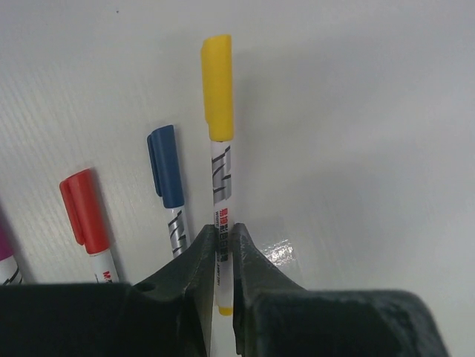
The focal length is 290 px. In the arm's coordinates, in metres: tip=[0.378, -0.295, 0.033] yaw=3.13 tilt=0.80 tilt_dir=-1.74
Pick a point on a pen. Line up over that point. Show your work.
Pen: pixel (78, 193)
Going straight down, the gripper lands at: (225, 229)
Offset right in the picture ≈ -0.071 m
Offset up in the picture ≈ 0.019 m
Picture right, in the arm's axes = (cos(yaw), sin(yaw)) = (cos(3.13), sin(3.13)) = (-1.000, 0.012)
Picture up, in the arm's axes = (-sin(yaw), cos(yaw)) = (-0.012, -1.000)
Move = offset right · picture right + offset up · picture up = -0.071 · (-1.000, 0.012) + 0.019 · (-0.012, -1.000) = (0.071, -0.020) m
New position = tip + move = (0.378, -0.295) + (0.071, -0.020) = (0.449, -0.315) m
Length of the move = √(0.071² + (-0.020)²) = 0.074 m
Lined up to begin with (within 0.02 m)? 0.074 ≥ 0.02, so no
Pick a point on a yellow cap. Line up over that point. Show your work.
Yellow cap: pixel (217, 68)
Going straight down, the gripper lands at: (225, 229)
Offset right in the picture ≈ -0.007 m
Offset up in the picture ≈ 0.070 m
Picture right, in the arm's axes = (cos(yaw), sin(yaw)) = (cos(3.13), sin(3.13)) = (-1.000, 0.012)
Picture up, in the arm's axes = (-sin(yaw), cos(yaw)) = (-0.012, -1.000)
Move = offset right · picture right + offset up · picture up = -0.007 · (-1.000, 0.012) + 0.070 · (-0.012, -1.000) = (0.006, -0.070) m
New position = tip + move = (0.378, -0.295) + (0.006, -0.070) = (0.384, -0.365) m
Length of the move = √(0.006² + (-0.070)²) = 0.070 m
Lined up to begin with (within 0.02 m)? 0.070 ≥ 0.02, so no
